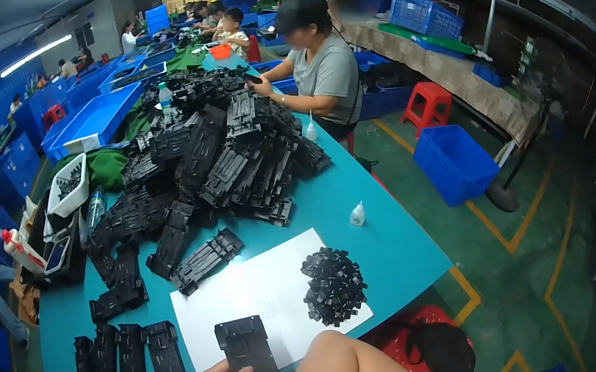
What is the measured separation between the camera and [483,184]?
149.0 centimetres

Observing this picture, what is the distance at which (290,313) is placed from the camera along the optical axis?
43.6 cm

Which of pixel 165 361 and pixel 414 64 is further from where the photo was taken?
pixel 414 64

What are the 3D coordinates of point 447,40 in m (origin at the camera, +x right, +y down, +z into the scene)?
(1.453, -1.422, 1.716)

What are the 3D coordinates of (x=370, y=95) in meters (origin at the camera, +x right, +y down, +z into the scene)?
(0.670, -0.839, 2.059)

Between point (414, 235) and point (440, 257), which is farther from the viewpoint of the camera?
point (414, 235)

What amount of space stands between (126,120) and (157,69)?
640mm

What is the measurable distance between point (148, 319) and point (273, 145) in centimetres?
51.5

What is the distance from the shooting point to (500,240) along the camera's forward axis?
1283 mm

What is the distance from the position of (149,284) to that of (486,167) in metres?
2.127

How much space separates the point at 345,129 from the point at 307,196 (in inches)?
25.85

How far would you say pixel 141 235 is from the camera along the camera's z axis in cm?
55.5

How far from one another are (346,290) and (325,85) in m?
0.752

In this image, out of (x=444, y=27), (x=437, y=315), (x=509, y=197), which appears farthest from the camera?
(x=444, y=27)

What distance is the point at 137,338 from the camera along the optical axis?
359mm

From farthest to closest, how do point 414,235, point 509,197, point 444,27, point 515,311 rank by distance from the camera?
point 444,27
point 509,197
point 515,311
point 414,235

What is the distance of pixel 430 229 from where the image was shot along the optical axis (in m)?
1.390

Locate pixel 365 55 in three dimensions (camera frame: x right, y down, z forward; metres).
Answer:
(0.916, -1.769, 2.869)

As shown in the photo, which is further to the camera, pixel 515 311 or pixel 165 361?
pixel 515 311

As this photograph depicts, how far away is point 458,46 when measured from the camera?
65.32 inches

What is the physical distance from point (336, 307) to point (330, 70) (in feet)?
2.705

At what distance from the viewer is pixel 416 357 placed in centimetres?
51.6

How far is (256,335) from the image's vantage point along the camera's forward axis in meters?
0.304
